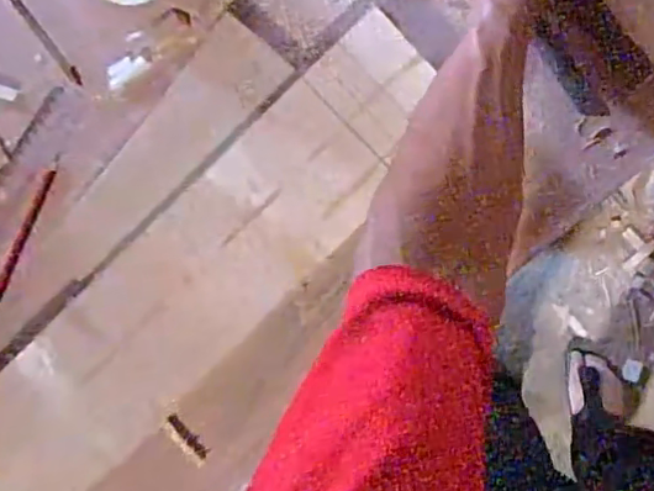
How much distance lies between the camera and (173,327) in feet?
1.84

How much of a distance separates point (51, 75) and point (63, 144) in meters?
0.06

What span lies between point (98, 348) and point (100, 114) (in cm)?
18.4

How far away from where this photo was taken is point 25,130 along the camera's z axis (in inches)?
24.81

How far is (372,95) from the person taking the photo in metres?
0.51

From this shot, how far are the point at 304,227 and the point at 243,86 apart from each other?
12.6 centimetres

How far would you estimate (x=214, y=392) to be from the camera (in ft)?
1.87

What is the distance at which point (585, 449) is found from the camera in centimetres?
112.4

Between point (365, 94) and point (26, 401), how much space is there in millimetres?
343

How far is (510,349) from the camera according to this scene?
124.1 cm

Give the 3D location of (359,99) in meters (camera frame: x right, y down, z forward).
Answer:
(0.027, -0.108, 0.512)

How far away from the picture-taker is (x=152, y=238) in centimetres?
56.2

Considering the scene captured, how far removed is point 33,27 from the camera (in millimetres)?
629

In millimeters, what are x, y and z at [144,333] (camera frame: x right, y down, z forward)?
(-127, 64, 568)

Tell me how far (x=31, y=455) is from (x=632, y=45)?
54.4 cm

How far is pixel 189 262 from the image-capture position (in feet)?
1.82

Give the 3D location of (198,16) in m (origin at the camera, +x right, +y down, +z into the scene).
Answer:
(-0.094, -0.181, 0.575)
